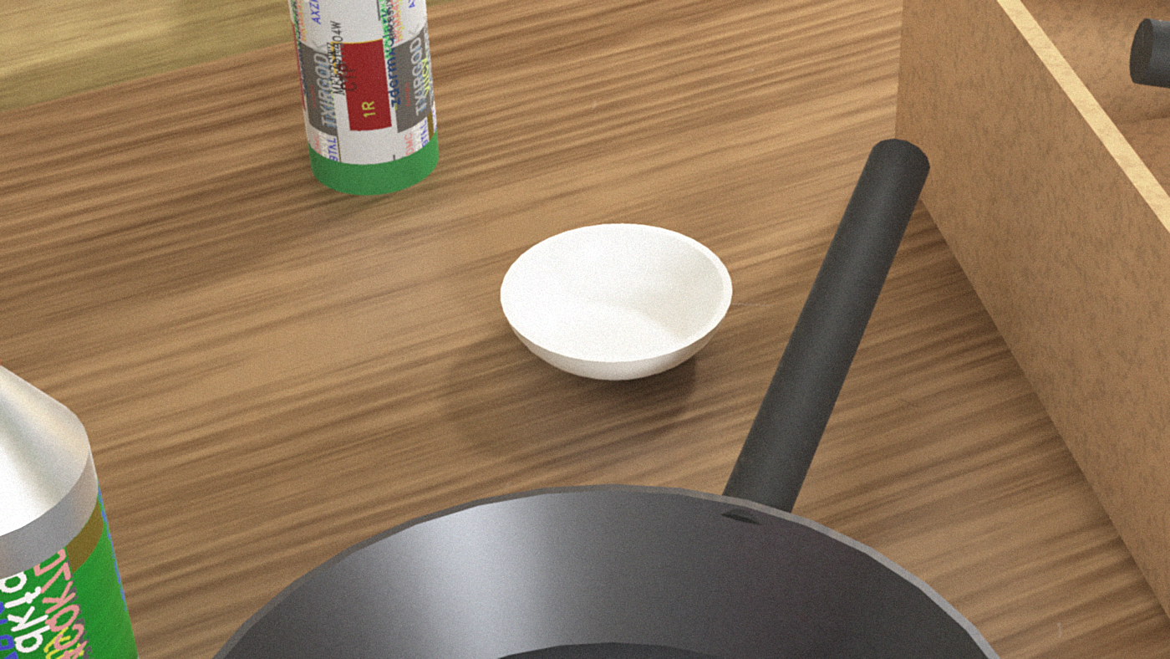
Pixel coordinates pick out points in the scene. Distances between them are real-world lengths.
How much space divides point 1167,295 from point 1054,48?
0.373 feet

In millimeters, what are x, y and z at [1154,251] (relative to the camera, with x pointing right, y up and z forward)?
(168, 23, 634)

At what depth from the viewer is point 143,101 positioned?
93.3 cm

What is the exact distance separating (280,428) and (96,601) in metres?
0.163

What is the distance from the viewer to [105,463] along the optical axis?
74.1 centimetres

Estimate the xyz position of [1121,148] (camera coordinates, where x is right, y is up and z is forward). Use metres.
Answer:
(0.164, 0.056, 0.658)

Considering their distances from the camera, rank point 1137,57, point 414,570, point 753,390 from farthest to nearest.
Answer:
point 753,390, point 1137,57, point 414,570

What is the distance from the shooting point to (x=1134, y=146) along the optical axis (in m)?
0.871

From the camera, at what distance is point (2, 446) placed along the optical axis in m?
0.562

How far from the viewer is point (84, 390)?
77.4 centimetres

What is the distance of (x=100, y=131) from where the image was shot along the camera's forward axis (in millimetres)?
914

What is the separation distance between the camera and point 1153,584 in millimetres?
673

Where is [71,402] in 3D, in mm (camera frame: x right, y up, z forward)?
(-184, -26, 769)

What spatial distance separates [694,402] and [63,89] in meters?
0.409

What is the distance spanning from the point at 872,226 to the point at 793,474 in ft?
0.347

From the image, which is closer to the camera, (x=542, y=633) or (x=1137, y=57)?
(x=542, y=633)

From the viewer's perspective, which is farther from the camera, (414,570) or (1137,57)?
(1137,57)

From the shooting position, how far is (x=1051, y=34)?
852 mm

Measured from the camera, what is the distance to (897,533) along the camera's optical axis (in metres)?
0.700

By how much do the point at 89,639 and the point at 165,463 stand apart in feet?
0.478

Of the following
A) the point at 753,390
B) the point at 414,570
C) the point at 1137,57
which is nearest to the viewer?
the point at 414,570

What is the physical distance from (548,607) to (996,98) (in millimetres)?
245

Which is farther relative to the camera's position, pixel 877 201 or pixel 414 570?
pixel 877 201
